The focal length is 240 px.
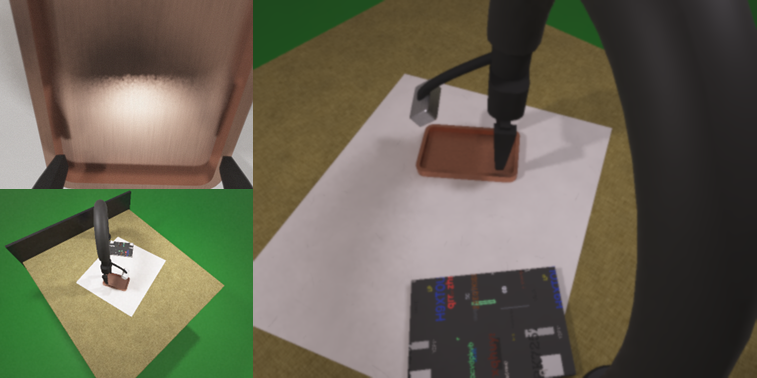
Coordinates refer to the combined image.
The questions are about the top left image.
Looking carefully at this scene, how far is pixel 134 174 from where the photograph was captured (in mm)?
158

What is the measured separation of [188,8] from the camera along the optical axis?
0.104m

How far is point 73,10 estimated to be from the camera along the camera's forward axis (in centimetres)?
10.7

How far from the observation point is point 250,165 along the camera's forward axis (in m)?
0.161

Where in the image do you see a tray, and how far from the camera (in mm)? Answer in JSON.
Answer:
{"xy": [144, 82], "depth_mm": 125}

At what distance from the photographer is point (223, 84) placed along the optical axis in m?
0.123

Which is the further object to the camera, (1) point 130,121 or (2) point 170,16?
(1) point 130,121

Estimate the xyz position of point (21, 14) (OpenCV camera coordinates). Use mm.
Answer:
(-41, -32, 97)

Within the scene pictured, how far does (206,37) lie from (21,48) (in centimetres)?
8.4

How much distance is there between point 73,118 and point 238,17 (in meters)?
0.102

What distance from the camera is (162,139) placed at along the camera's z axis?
0.480 ft

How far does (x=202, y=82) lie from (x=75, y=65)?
0.067 meters

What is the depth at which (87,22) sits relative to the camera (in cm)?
10.9

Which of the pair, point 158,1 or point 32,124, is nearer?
point 158,1

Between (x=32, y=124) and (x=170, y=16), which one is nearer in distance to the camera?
(x=170, y=16)

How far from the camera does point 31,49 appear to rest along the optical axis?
105 millimetres

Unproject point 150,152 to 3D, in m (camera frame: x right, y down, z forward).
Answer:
(0.016, 0.038, 0.153)

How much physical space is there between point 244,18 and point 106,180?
12.4 cm
